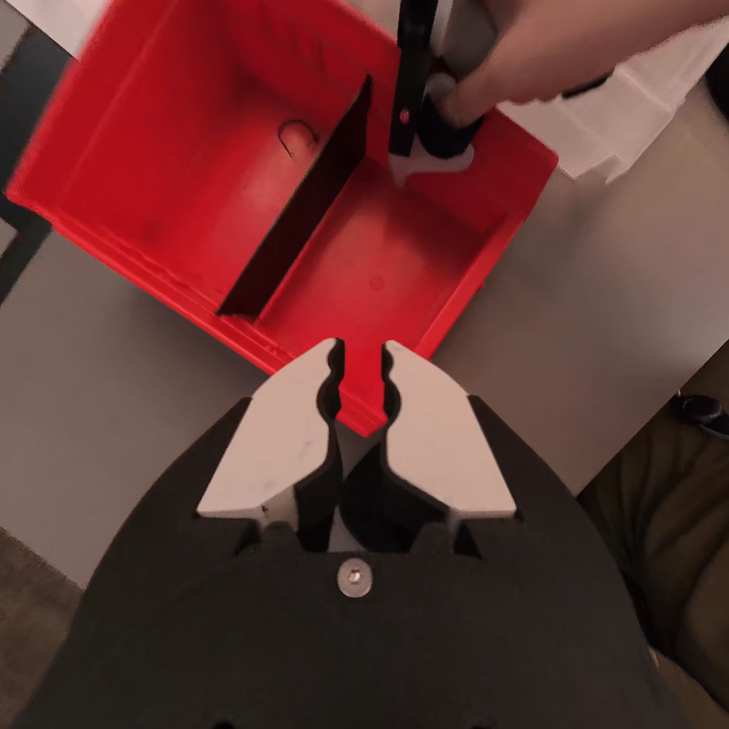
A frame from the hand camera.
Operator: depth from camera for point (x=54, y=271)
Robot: 307 millimeters
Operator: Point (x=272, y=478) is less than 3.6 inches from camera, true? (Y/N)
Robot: Y
